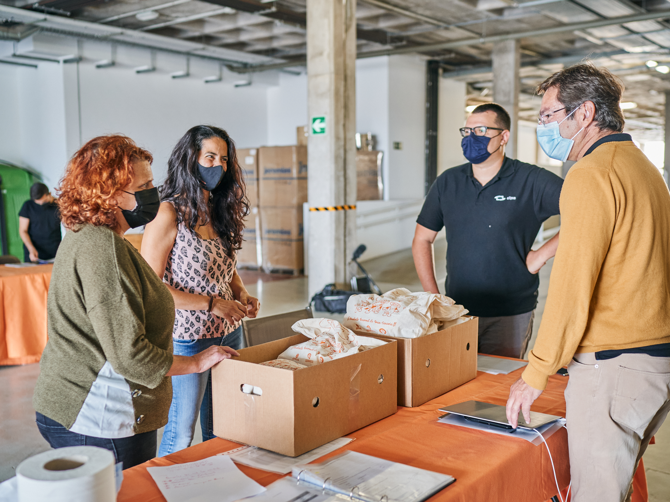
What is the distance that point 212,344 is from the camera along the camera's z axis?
2106mm

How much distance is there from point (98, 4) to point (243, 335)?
645cm

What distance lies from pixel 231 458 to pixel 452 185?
5.31 ft

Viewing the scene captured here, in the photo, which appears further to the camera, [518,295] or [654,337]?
[518,295]

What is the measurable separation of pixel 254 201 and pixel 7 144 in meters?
3.72

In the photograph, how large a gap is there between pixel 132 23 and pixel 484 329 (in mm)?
7706

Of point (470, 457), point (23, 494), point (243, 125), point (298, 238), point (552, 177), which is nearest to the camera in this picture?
point (23, 494)

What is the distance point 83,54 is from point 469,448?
8.77 meters

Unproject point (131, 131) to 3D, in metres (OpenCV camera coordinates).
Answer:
(-3.22, -1.90, 9.26)

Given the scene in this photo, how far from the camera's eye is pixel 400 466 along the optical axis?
125 centimetres

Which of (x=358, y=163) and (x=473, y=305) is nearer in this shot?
(x=473, y=305)

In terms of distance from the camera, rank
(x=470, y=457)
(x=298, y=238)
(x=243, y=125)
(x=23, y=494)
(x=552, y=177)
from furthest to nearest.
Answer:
(x=243, y=125)
(x=298, y=238)
(x=552, y=177)
(x=470, y=457)
(x=23, y=494)

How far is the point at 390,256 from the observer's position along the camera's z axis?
9804 mm

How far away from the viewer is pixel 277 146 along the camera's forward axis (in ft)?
28.6

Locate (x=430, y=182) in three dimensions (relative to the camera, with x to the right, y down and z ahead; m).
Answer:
(1.82, -1.29, 11.05)

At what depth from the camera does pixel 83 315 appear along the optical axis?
1.34 metres

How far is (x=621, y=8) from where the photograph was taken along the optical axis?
23.8 feet

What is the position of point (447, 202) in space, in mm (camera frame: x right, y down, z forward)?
(491, -213, 2537)

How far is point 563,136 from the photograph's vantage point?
1.53 metres

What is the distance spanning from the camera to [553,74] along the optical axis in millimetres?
1561

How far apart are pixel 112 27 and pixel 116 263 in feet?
25.1

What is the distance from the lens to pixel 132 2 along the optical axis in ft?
24.0
